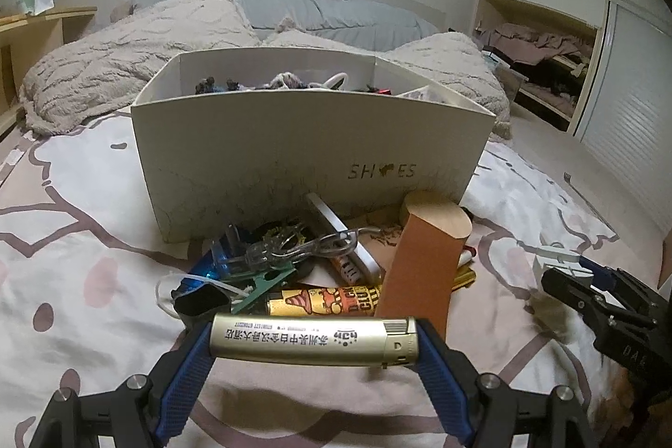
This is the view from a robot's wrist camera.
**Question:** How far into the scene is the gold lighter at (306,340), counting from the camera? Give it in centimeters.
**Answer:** 10.2 centimeters

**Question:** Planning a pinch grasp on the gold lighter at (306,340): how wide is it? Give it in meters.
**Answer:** 0.018 meters

